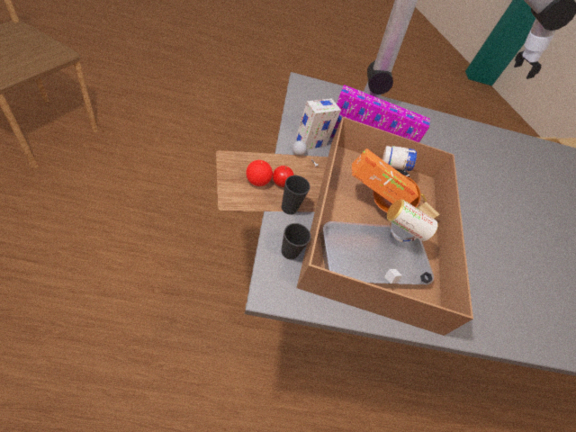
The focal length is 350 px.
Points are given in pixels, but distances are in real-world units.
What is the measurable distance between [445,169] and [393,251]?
1.298 feet

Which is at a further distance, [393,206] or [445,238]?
[445,238]

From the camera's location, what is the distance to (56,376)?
1.263m

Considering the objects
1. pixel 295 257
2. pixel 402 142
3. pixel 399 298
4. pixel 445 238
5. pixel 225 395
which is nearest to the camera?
pixel 399 298

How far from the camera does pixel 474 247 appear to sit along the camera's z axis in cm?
110.3

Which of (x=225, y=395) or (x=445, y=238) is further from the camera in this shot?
(x=225, y=395)

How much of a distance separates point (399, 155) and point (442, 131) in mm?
506

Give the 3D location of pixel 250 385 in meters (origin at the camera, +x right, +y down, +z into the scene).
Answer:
(-0.149, 0.677, 1.386)

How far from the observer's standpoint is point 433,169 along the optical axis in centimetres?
123.7

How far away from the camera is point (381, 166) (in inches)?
38.42

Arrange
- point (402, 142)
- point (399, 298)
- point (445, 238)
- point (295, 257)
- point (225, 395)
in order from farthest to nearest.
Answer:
point (225, 395), point (402, 142), point (445, 238), point (295, 257), point (399, 298)

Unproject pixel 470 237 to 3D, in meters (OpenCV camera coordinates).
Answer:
(0.592, 0.069, 1.128)

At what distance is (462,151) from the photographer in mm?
1412

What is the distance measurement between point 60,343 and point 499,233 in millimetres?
1649

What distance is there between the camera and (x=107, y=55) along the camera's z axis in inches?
96.61

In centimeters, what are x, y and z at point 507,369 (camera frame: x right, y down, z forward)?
(105.7, 74.0, 167.4)

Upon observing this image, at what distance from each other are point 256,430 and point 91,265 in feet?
3.229

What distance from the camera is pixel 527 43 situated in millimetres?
1134

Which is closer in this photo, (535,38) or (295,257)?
(295,257)

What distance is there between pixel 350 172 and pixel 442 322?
55.6cm

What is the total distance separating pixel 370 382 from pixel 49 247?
5.016ft

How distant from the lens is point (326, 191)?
37.05 inches

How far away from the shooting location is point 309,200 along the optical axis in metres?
1.070
